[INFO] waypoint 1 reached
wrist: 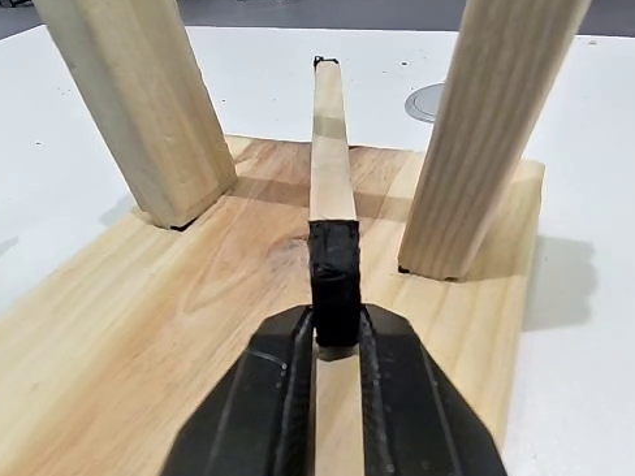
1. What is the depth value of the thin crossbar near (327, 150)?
Around 136 mm
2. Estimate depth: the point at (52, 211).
Around 218 mm
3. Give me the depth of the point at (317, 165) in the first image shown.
Around 129 mm
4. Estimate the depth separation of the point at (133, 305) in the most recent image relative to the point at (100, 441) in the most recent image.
Around 34 mm
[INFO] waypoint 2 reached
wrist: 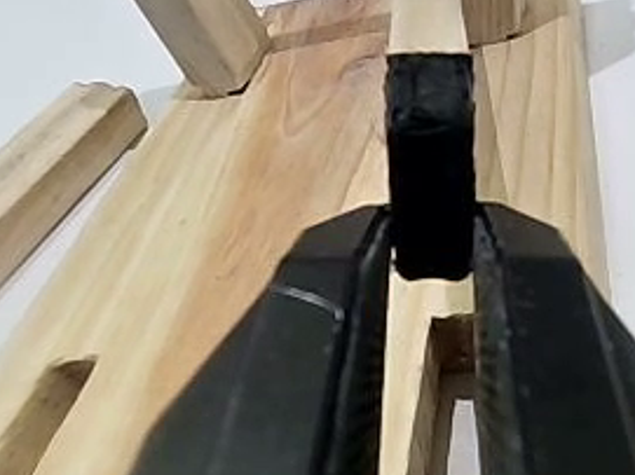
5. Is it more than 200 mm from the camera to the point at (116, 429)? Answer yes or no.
No
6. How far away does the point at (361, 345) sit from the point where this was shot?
Around 71 mm
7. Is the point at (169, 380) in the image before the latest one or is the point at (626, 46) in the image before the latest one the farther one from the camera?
The point at (626, 46) in the image before the latest one
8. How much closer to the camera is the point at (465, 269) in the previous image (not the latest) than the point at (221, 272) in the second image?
66 mm
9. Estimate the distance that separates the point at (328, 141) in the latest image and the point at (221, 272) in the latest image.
Around 48 mm
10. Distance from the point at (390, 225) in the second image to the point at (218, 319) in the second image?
Around 80 mm
